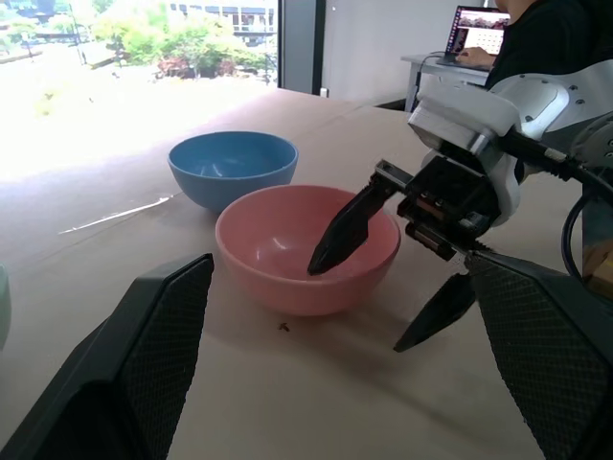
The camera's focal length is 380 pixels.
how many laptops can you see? just one
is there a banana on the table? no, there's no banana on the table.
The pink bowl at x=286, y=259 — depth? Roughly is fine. 304 mm from the camera.
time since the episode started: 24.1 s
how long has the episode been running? it's been running for 24.1 seconds.
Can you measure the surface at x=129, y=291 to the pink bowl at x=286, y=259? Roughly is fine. Looks like 231 mm.
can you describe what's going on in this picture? a robot arm's gripper is reaching into a pink bowl on a table, with a blue bowl behind it and a person using a laptop in the background near a big window.
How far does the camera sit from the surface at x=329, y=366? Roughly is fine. 223 mm or so.
